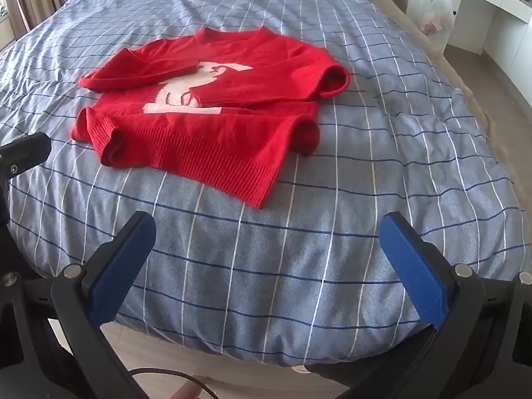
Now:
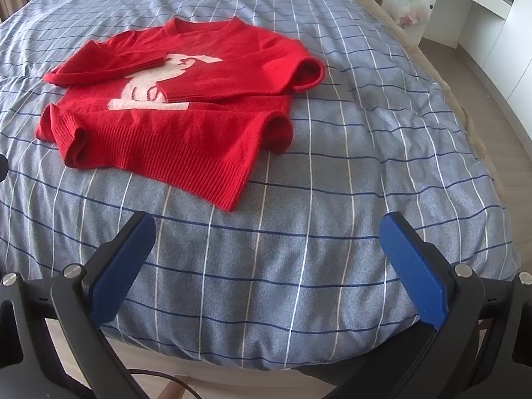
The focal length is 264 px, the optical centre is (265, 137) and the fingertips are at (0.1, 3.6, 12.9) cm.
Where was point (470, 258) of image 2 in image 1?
[488, 258]
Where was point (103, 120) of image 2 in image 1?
[139, 122]
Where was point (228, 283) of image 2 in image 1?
[255, 277]
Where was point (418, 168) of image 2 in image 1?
[439, 171]
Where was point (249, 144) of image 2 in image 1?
[279, 146]
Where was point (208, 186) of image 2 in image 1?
[240, 185]
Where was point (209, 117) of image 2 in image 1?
[241, 121]
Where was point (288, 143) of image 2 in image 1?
[316, 146]
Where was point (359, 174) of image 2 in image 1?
[383, 176]
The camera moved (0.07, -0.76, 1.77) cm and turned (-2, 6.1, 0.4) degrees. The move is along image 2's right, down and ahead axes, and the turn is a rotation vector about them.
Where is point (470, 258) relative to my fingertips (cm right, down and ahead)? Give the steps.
Match in image 1: (488, 258)
Lens distortion: too large to triangulate
Depth ≈ 20.7 cm
Right of the camera ≈ 23.0 cm
Down from the camera ≈ 13.6 cm
From the fingertips = (right, down, depth) − fingertips = (23.0, 13.6, 20.7) − (0.1, 3.6, 12.9) = (22.9, 10.0, 7.8) cm
Between the fingers? no
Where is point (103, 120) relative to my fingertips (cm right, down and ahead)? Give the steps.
Match in image 1: (139, 122)
Lens distortion: too large to triangulate
Depth ≈ 27.2 cm
Right of the camera ≈ -19.5 cm
Down from the camera ≈ -2.1 cm
From the fingertips = (right, down, depth) − fingertips = (-19.5, -2.1, 27.2) − (0.1, 3.6, 12.9) = (-19.6, -5.7, 14.3) cm
Between the fingers? no
